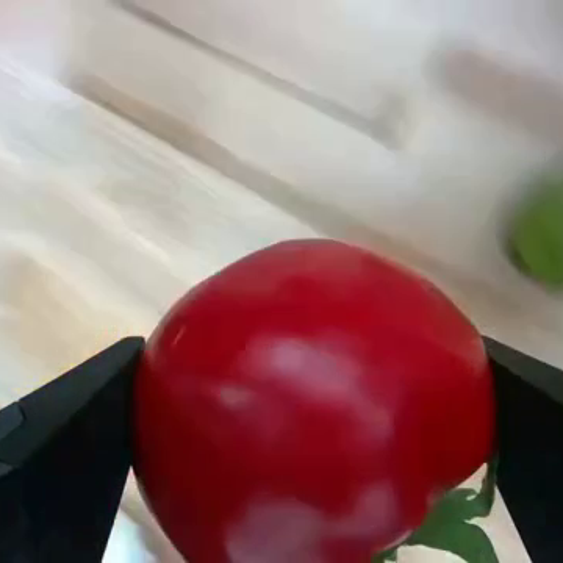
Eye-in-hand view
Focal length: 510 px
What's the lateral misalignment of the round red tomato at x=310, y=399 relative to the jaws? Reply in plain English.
From here, 4mm left.
